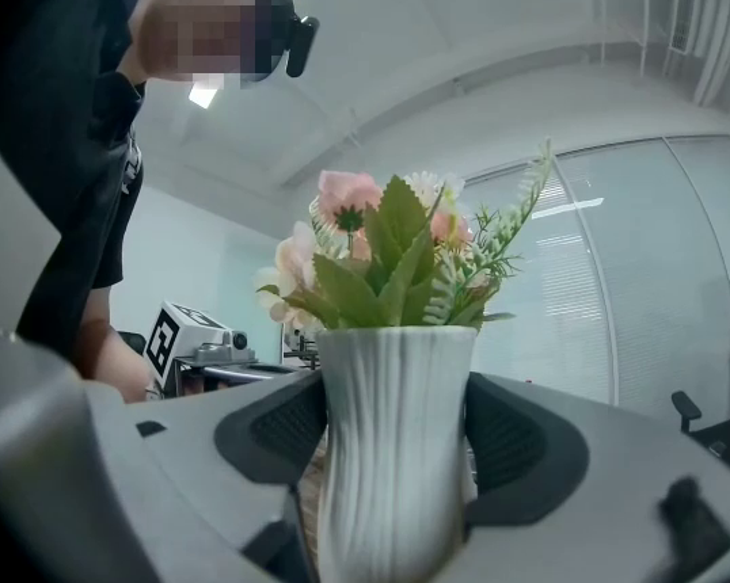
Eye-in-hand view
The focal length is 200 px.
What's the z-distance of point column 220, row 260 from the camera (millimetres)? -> 2264mm
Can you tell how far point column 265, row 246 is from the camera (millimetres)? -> 2692mm
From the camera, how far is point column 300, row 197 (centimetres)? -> 296.9cm
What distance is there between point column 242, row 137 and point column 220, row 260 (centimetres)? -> 159.6cm
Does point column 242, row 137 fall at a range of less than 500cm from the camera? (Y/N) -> Y
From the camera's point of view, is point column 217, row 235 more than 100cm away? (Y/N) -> Y
